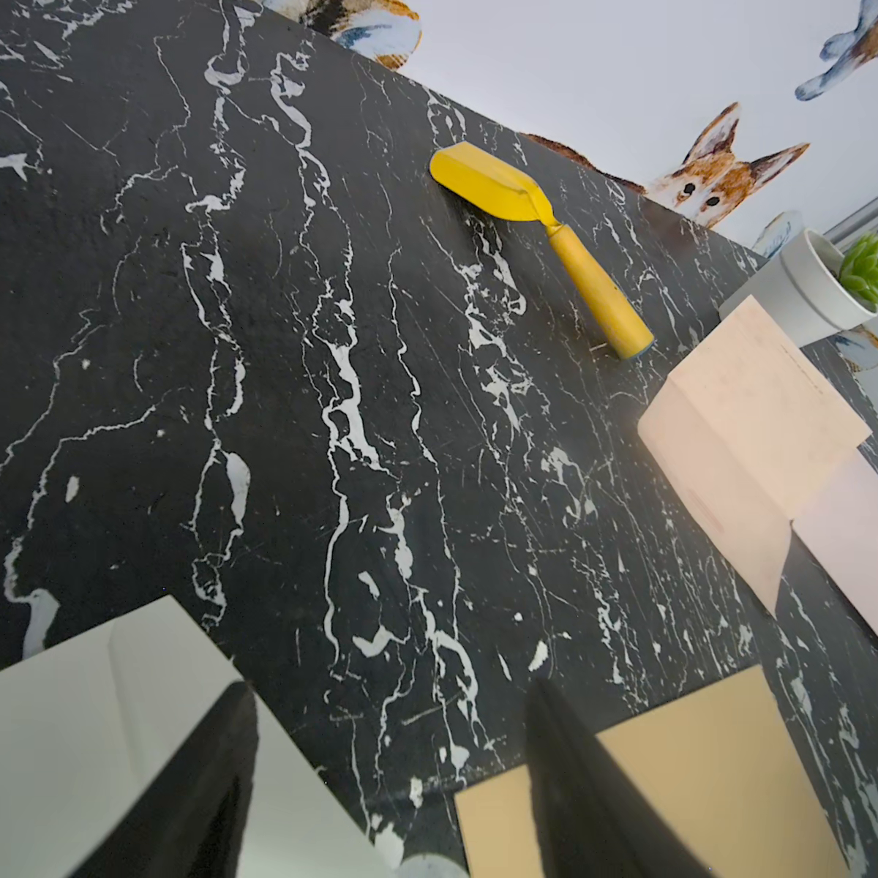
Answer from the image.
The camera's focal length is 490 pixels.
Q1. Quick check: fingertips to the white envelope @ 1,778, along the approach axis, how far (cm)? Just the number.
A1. 0.9

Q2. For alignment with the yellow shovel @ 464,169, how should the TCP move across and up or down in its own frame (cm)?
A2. right 5.0 and up 8.4

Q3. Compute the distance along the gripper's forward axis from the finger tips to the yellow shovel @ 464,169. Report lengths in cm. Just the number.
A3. 31.8

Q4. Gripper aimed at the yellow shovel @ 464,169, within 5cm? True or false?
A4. False.

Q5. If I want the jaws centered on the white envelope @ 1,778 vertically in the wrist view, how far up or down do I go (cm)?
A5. down 3.8

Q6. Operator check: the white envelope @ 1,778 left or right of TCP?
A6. left

